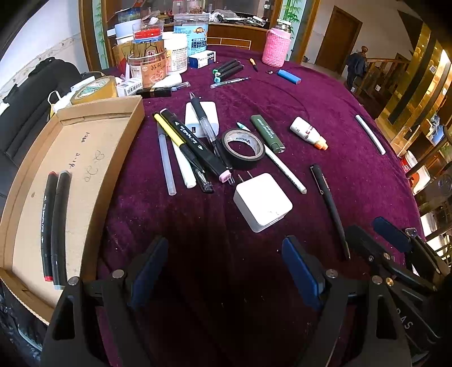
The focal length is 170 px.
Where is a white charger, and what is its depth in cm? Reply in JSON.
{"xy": [262, 201], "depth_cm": 16.9}
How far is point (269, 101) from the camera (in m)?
0.320
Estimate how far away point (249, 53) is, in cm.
50.7
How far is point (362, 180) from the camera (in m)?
0.240
